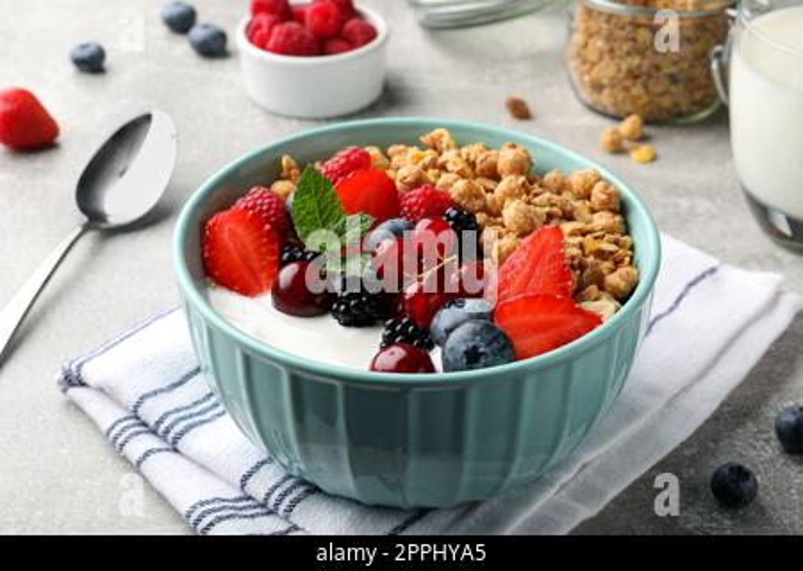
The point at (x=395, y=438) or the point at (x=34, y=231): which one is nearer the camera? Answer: point at (x=395, y=438)
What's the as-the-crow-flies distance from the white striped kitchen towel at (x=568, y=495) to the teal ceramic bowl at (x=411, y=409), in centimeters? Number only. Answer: 8.6
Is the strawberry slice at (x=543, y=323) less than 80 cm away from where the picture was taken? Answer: Yes
